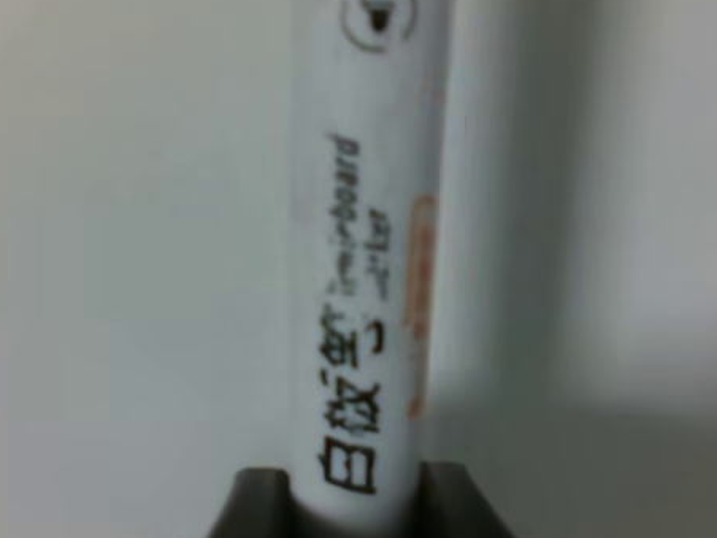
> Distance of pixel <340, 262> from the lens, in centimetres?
9.6cm
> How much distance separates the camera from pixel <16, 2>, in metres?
0.133m
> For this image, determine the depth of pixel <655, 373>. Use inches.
6.1in
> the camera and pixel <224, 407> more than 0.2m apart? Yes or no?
no
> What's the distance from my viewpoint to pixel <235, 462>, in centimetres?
16.2cm
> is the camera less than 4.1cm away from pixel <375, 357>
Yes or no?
no
